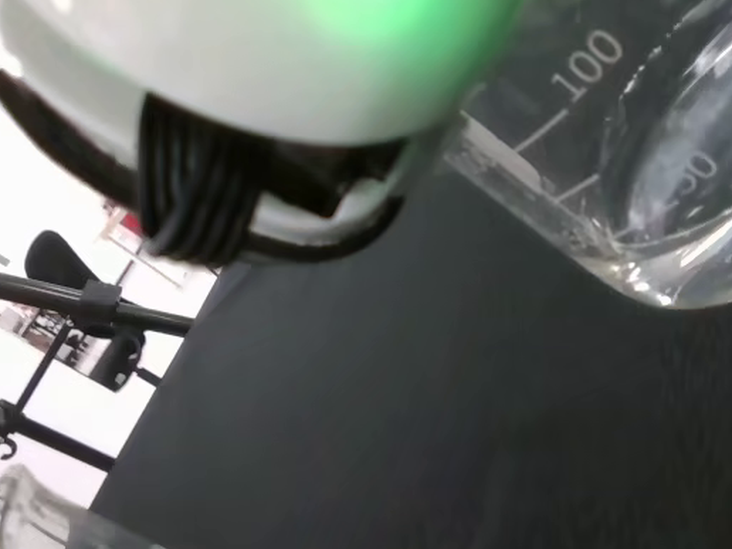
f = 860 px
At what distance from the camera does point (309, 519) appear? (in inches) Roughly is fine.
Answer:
12 in.
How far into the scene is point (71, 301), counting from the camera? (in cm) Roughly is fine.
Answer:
76 cm.
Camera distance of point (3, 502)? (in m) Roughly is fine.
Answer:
0.19 m.
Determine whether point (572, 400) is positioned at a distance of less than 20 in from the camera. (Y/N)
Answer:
Y.
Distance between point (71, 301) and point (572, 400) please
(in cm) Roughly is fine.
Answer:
62 cm.
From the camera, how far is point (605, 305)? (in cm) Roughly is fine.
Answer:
23 cm.
